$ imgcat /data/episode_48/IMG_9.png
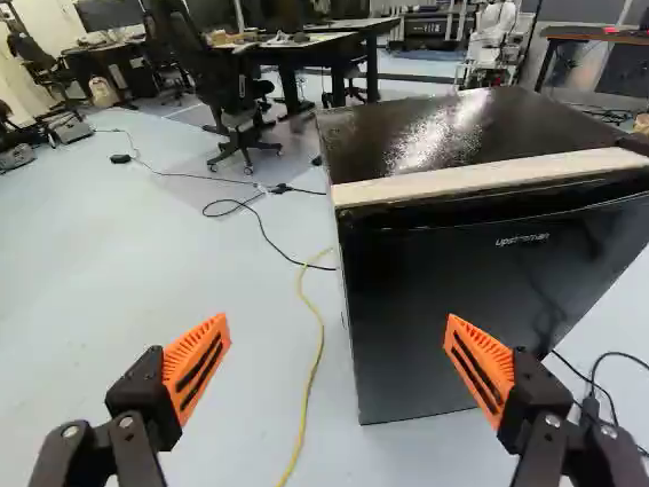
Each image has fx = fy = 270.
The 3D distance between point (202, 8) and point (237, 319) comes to 2039 mm.
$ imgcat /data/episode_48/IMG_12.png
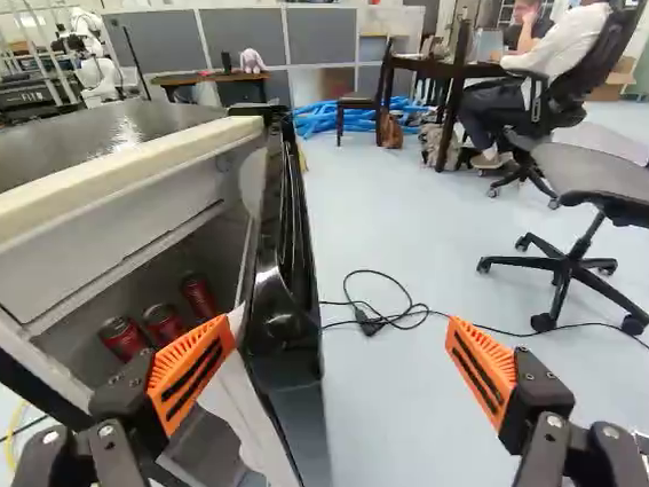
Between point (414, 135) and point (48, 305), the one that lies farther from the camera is point (414, 135).
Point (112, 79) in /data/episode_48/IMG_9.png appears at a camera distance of 4402 mm.
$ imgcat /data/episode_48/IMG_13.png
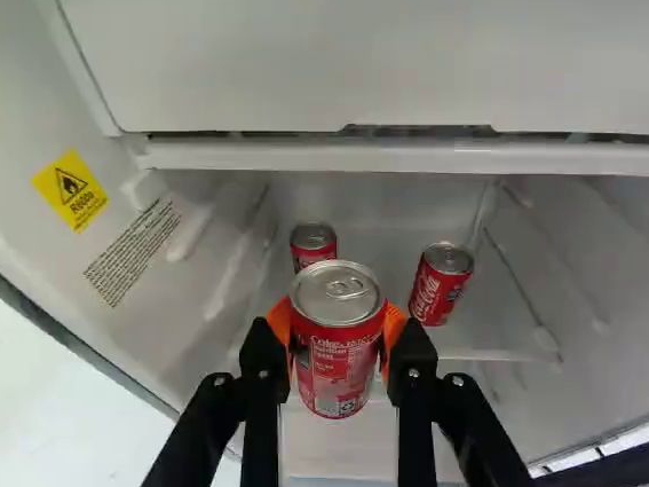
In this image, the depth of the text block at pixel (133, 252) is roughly 187 mm.
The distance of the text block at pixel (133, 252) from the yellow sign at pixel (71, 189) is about 53 mm.
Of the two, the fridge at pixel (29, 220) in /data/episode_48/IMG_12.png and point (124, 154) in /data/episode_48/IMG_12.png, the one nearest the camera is the fridge at pixel (29, 220) in /data/episode_48/IMG_12.png.
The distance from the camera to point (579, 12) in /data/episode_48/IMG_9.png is 2240 mm.
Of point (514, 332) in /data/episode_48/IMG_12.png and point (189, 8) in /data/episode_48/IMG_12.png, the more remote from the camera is point (189, 8) in /data/episode_48/IMG_12.png.
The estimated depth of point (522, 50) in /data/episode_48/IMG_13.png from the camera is 123 mm.
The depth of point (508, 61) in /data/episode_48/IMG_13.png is 127 mm.
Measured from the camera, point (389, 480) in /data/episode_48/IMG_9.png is 694 mm away.
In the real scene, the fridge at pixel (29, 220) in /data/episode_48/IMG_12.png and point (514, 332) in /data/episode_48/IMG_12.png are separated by 1328 mm, point to point.
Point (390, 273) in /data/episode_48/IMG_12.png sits 1339 mm from the camera.
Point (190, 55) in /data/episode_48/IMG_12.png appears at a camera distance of 2902 mm.
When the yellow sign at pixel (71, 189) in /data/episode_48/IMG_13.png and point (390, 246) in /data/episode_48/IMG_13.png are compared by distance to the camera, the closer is the yellow sign at pixel (71, 189) in /data/episode_48/IMG_13.png.
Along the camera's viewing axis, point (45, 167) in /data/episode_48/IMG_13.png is 135 mm out.
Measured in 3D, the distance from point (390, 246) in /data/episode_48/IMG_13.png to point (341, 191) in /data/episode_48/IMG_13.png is 131 mm.
